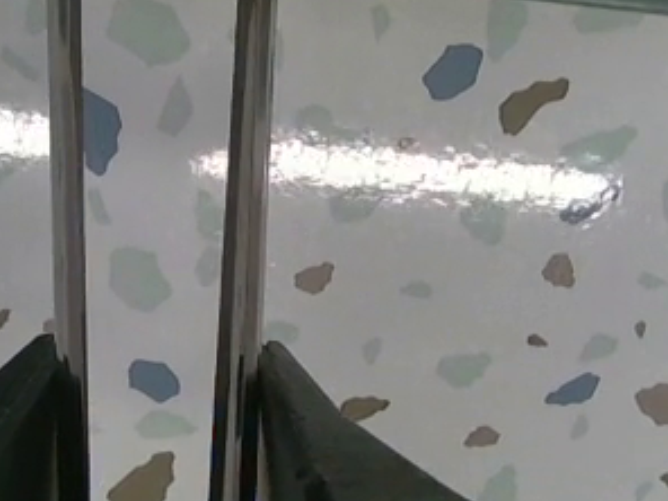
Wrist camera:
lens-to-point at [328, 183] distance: 22.6 cm
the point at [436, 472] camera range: 27.1 cm
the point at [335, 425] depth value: 10.5 cm
